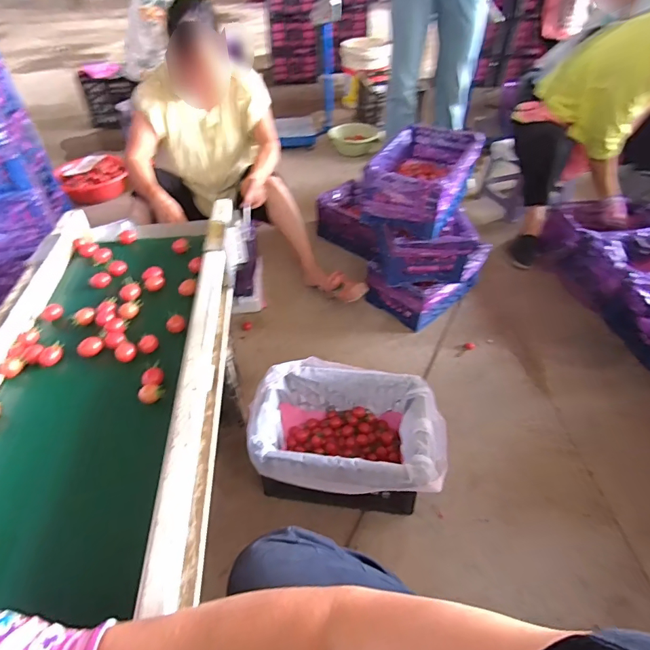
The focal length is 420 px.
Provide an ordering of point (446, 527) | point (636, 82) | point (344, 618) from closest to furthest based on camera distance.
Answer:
point (344, 618)
point (446, 527)
point (636, 82)

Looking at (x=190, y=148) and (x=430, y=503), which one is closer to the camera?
(x=430, y=503)

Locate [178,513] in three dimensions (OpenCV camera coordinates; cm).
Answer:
(-16.6, 21.2, 46.4)

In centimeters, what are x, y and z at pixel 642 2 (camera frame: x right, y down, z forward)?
(135.4, -138.1, 191.7)

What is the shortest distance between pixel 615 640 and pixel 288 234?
144.6 centimetres

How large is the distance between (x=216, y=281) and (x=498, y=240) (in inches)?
73.48

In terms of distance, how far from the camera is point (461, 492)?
104.1 cm

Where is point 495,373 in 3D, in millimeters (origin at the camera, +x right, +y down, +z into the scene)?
(516, 149, 1310)

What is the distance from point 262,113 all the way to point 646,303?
1.40 meters

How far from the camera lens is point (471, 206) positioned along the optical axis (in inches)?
90.54

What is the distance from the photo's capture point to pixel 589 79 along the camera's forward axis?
4.769 feet

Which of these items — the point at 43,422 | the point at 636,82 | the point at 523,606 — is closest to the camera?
the point at 43,422

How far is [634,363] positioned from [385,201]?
929 millimetres

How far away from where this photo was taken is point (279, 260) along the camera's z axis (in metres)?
1.64

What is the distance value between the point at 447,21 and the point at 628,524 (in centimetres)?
174.4

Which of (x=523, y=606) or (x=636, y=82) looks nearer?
(x=523, y=606)

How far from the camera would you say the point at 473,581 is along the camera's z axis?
83.2 centimetres

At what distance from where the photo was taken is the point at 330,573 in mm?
520

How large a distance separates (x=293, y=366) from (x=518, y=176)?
1.41m

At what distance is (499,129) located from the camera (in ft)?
8.33

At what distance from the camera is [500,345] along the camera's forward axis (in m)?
1.40

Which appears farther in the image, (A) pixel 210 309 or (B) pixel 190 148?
(B) pixel 190 148

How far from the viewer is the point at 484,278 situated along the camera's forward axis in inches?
72.28
